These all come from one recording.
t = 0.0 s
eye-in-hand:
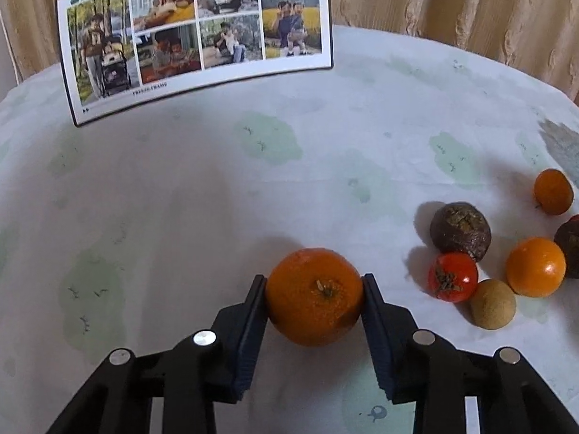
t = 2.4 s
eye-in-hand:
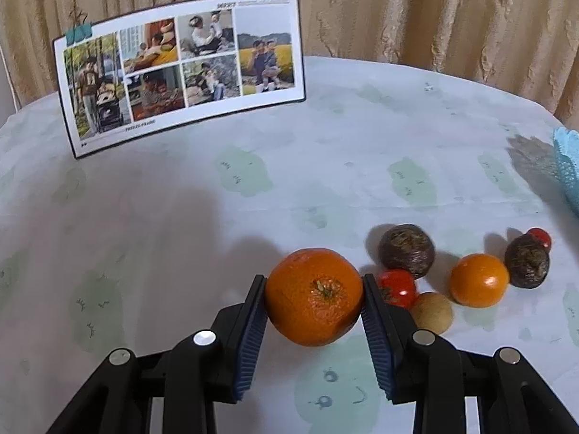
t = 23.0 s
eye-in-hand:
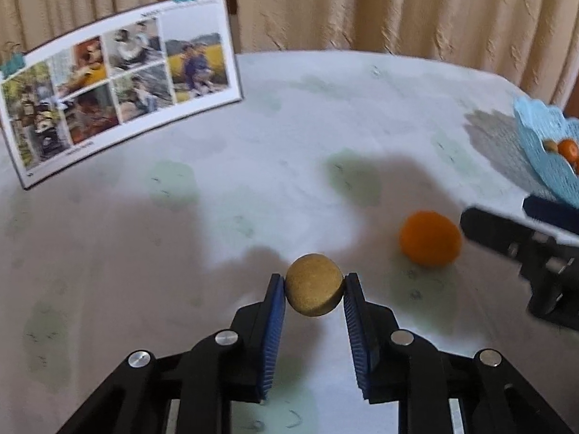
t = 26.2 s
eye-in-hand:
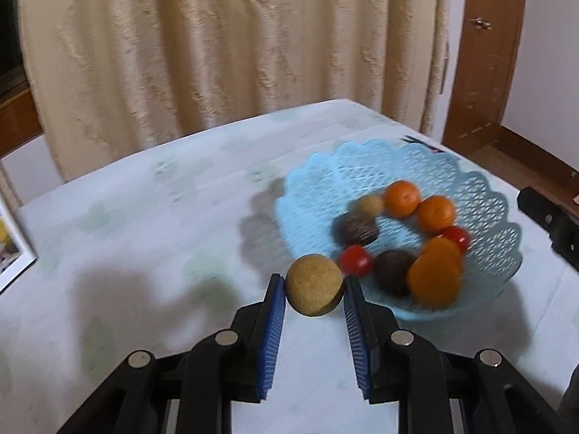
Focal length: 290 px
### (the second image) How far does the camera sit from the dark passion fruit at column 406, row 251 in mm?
~178 mm.

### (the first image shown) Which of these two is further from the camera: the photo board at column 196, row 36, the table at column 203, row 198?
The photo board.

